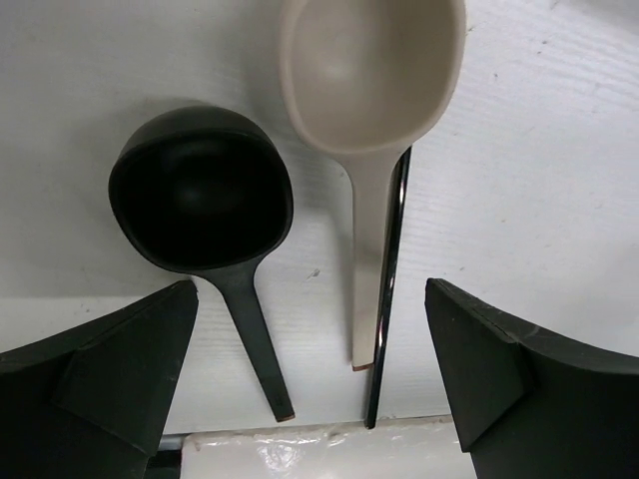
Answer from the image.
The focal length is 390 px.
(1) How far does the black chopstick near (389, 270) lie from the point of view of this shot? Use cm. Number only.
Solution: 17.0
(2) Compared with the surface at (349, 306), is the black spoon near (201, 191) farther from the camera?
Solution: no
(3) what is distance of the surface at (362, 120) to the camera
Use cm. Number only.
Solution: 11.0
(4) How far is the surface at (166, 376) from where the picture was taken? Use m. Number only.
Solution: 0.120
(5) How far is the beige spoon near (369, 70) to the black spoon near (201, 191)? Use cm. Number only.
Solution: 5.8
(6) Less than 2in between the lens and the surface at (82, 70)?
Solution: no
